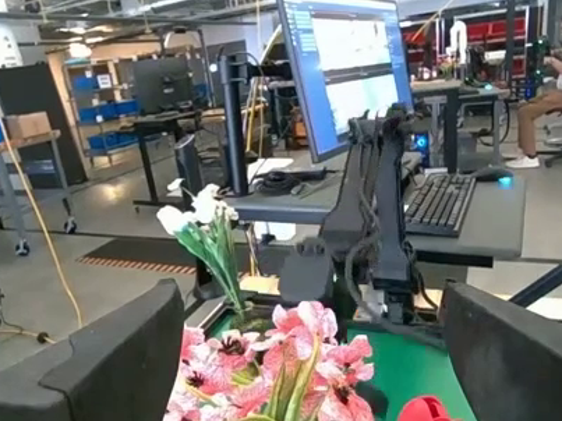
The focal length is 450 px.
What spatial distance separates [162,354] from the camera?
9.0cm

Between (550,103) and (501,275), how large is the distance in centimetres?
250.9

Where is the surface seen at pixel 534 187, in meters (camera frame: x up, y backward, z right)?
(0.202, -4.039, 2.253)

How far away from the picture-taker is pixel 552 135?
499.1cm

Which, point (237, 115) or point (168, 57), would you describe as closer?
point (237, 115)

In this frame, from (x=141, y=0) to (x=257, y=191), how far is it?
17.259 ft

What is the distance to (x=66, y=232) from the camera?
169.99 inches

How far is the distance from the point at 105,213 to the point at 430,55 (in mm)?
3906

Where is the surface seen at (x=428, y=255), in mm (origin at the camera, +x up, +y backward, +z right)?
(-105, -1046, 340)

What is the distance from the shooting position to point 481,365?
3.48 inches

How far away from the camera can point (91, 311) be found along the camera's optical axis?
2.827m

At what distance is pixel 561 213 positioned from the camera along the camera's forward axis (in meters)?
3.404

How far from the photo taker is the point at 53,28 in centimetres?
560.3

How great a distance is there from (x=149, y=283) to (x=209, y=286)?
495mm

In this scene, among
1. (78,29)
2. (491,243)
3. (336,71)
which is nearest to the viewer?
(491,243)

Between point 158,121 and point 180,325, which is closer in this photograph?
point 180,325

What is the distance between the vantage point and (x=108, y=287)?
3.124 m

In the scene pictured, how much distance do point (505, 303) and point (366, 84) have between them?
132.7cm

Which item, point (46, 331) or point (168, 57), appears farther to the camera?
point (168, 57)

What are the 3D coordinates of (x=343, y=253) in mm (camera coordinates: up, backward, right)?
(-53, -562, 77)

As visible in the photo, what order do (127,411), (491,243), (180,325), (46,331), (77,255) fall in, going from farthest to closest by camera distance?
1. (77,255)
2. (46,331)
3. (491,243)
4. (180,325)
5. (127,411)

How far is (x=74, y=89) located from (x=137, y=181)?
1.367m

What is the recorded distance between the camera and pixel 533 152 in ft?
14.796
